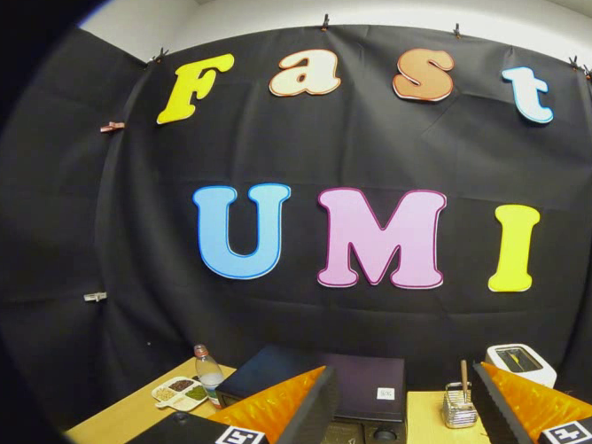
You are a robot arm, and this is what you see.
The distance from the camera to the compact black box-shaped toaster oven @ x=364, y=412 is 36.6 cm.
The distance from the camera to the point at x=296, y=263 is 85.4 cm.
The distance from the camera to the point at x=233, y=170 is 95.5 cm.
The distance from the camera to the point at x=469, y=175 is 74.5 cm.
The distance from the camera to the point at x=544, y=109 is 69.0 cm.
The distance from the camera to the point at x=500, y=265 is 68.3 cm.
